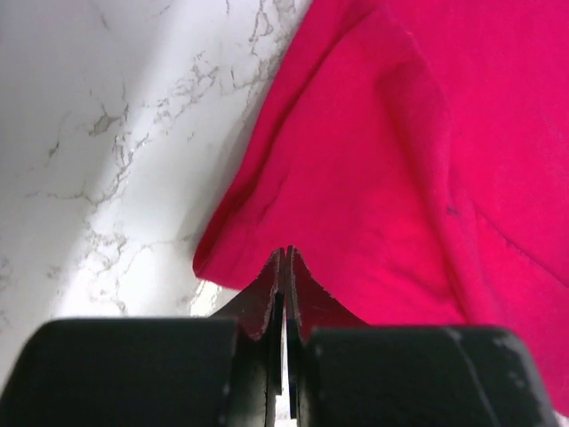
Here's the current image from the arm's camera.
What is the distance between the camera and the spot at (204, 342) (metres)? Estimated at 0.032 m.
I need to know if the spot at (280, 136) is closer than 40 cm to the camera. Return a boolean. True
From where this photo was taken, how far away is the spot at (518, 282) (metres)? 0.269 m, roughly.
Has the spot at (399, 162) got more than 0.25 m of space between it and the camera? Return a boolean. False
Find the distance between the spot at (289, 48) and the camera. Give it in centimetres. I'd estimate 16.1 cm.
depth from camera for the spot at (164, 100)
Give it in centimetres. About 15.0 cm from the camera.
